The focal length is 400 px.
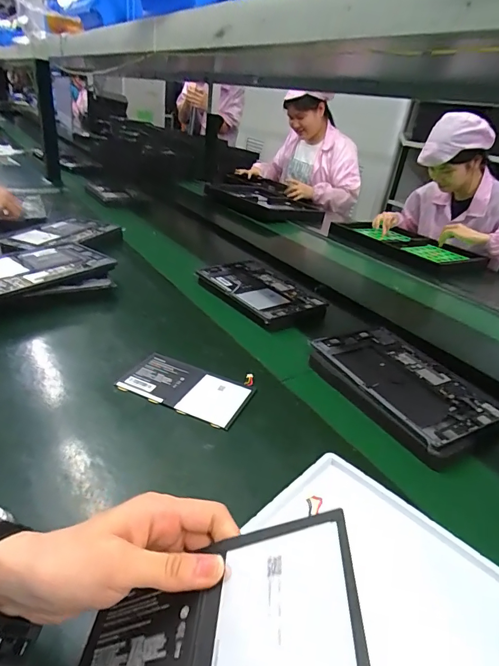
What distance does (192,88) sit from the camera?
235.5cm

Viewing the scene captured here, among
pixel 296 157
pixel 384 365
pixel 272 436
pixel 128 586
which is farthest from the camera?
pixel 296 157

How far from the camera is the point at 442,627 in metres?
0.317

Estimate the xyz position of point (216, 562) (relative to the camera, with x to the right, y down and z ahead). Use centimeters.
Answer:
(-1.9, 13.4, 23.3)

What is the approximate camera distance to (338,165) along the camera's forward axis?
6.460 ft

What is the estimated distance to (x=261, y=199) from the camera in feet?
5.769

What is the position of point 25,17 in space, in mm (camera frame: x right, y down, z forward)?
(-717, -1008, 1283)

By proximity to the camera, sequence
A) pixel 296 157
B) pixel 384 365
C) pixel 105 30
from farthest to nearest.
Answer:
pixel 296 157 > pixel 105 30 > pixel 384 365

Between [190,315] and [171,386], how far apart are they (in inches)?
9.30

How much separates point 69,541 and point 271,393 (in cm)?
36.2

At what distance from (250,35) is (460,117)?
1.083 m

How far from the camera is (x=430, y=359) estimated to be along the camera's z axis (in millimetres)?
655

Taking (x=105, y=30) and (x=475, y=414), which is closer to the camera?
(x=475, y=414)

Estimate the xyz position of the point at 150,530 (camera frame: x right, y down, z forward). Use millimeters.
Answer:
(-60, 120, 244)

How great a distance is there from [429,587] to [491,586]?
0.053 metres

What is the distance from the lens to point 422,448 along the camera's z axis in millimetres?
484

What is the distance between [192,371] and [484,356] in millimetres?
594

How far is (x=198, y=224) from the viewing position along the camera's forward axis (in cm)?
142.0

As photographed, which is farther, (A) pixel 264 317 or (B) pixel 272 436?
(A) pixel 264 317

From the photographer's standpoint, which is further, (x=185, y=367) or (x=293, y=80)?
(x=293, y=80)

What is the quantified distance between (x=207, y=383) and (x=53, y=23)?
4.438 ft

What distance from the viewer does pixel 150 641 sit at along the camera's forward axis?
0.722 feet

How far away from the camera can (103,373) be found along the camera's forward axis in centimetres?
56.9
